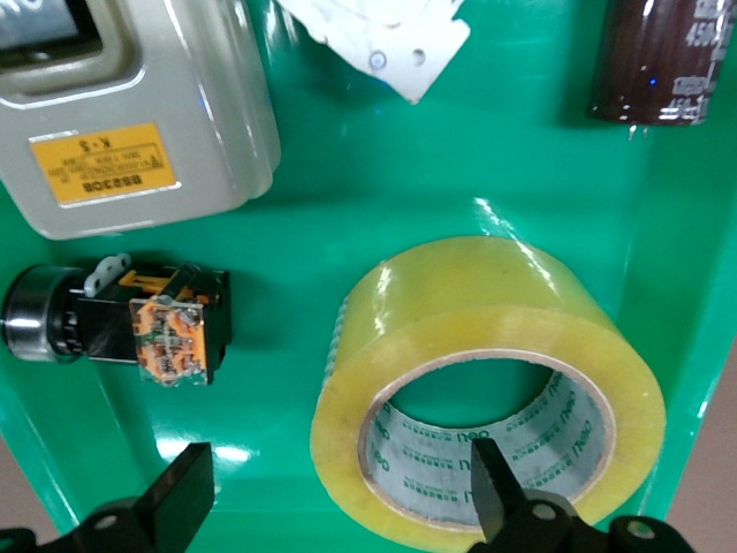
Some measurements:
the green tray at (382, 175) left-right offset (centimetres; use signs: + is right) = +1.4
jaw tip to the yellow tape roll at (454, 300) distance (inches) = 3.0
